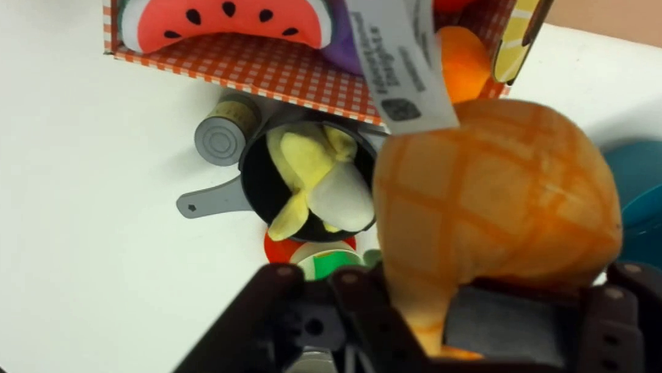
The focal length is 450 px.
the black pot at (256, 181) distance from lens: 366 millimetres.
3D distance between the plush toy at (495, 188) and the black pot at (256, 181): 272 millimetres.
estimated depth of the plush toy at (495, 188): 115 millimetres.
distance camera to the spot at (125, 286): 528 millimetres.
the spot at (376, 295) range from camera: 118 millimetres.
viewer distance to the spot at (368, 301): 113 millimetres.
